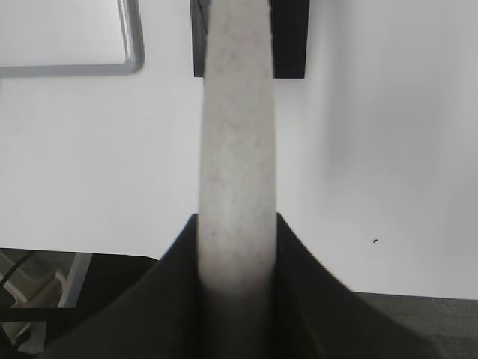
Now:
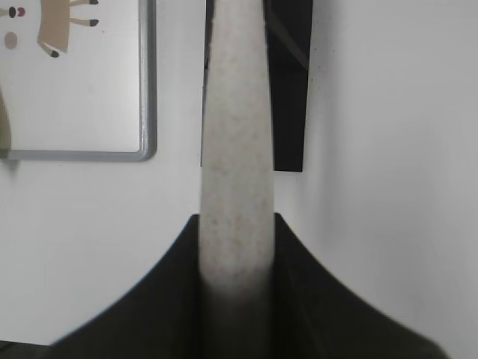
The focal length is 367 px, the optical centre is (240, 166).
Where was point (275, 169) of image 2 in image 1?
[275, 75]
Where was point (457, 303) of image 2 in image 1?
[458, 203]
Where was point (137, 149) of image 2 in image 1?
[123, 61]
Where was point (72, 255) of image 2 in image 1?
[75, 171]
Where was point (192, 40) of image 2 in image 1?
out of view
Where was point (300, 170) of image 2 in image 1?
[302, 76]
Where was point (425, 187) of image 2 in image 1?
[439, 88]
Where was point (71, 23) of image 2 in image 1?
out of view
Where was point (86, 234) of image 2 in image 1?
[86, 151]
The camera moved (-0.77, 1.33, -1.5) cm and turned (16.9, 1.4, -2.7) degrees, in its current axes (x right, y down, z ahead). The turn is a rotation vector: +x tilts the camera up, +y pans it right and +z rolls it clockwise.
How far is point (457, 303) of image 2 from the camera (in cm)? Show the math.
In image 1: (458, 203)
Lens distortion: small
Without the rotation = (458, 203) rotated by (-16.9, -1.4, 2.7) degrees = (458, 329)
Shift in y = 329 - 303 = 26 px
Pixels from centre = 329 - 166 = 163 px
Depth = (focal length * move down - pixels from centre * move ahead) / shift = (367 * 1.33 - 163 * (-1.5)) / 26 = (488.11 - (-244.5)) / 26 = 732.61 / 26 = 28.2 cm
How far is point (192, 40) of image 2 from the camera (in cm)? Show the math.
In image 1: out of view, so can't triangulate
Depth by eye: about 27.7 cm
